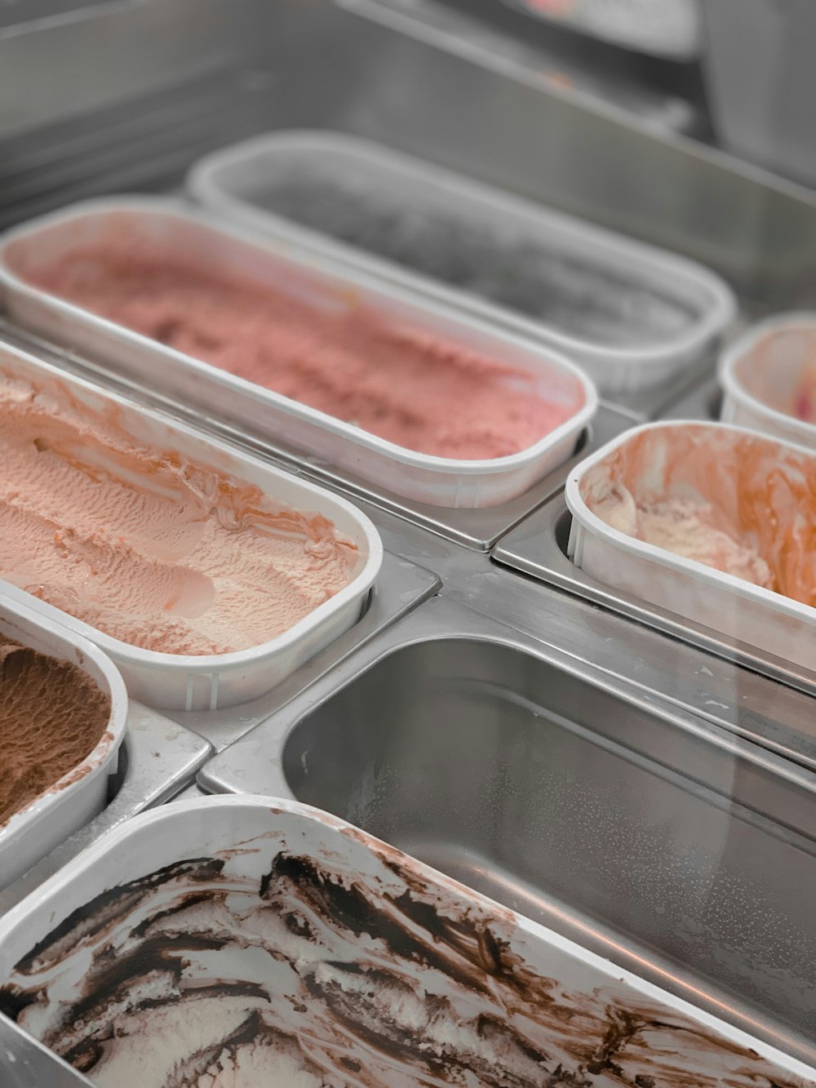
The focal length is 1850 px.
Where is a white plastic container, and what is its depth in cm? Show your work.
Position in the image: (496, 213)
Opposite edges: (218, 153), (718, 335)
Size in the image = sqrt((718 - 218)^2 + (335 - 153)^2) = 532 px
Actual size: about 30.0 cm
Depth = focal length * actual size / size in the image = 1850 * 30.0 / 532 = 104.3 cm
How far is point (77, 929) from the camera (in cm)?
67.7
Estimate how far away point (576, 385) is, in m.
0.905
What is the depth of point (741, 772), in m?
0.759
